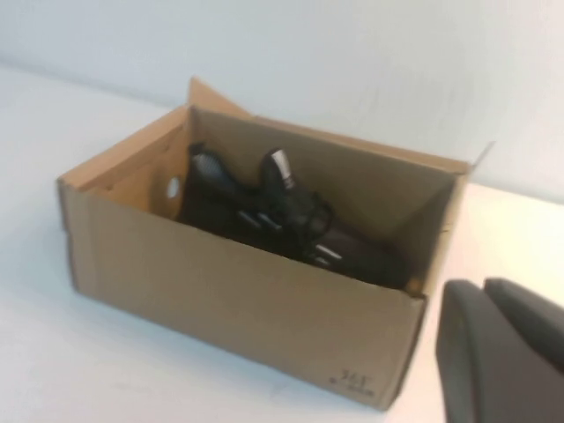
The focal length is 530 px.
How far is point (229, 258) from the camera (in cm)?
39.8
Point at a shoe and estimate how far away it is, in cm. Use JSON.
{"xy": [278, 216], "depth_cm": 51.4}
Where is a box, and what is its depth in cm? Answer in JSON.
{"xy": [221, 295], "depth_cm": 42.5}
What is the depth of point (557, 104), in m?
0.638
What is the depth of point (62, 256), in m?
0.566
